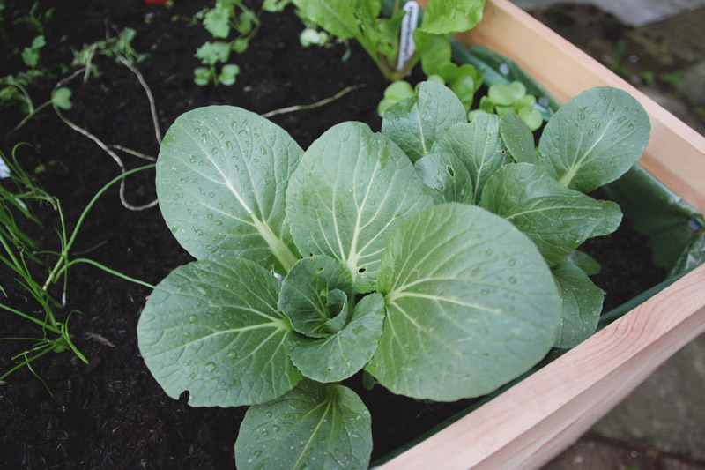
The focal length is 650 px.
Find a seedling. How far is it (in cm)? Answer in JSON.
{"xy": [510, 103], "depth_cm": 55.2}
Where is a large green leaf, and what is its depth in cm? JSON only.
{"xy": [461, 305], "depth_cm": 34.0}
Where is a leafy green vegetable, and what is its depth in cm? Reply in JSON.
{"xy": [359, 250], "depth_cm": 41.6}
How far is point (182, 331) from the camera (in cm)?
35.9
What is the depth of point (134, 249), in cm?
53.1
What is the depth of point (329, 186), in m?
0.40
